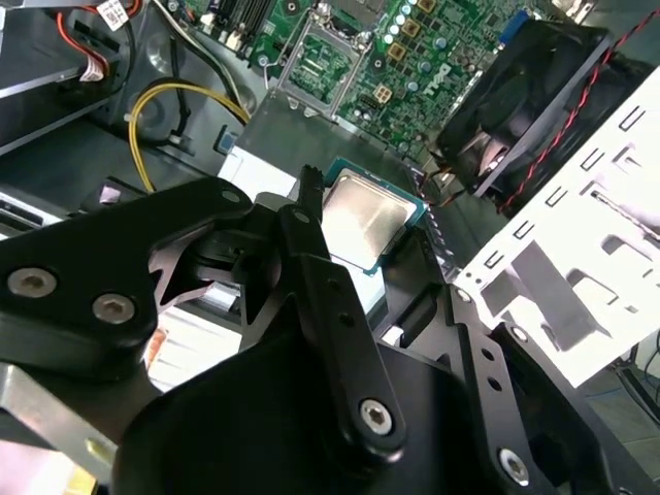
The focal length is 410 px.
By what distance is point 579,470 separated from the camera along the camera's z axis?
85 mm

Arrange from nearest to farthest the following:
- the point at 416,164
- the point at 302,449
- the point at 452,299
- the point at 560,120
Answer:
the point at 302,449 < the point at 452,299 < the point at 560,120 < the point at 416,164

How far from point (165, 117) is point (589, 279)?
439 millimetres

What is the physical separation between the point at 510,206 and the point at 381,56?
16.4 cm

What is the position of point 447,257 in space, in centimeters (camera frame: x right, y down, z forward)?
(6.9, 0.8, 23.9)

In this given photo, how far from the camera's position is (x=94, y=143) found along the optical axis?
1.064 feet

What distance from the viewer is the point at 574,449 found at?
8.9 cm

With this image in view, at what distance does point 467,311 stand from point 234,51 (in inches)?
10.58

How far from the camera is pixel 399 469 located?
2.57 inches

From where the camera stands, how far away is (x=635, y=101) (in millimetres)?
174

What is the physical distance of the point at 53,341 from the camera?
0.060m

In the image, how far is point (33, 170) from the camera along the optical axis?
265mm

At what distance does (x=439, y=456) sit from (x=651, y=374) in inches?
77.65

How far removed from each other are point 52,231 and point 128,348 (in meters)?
0.029

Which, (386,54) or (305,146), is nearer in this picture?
(305,146)

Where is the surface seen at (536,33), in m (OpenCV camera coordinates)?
(0.122, -0.123, 0.237)

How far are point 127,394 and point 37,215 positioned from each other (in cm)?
19.4

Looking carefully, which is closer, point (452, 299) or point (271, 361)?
point (271, 361)

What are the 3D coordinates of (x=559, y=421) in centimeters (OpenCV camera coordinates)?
(5.4, 4.1, 9.5)

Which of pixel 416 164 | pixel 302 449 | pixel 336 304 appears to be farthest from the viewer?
pixel 416 164

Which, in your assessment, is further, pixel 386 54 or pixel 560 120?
pixel 386 54

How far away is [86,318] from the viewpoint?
0.208 feet

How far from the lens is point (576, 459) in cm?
8.7
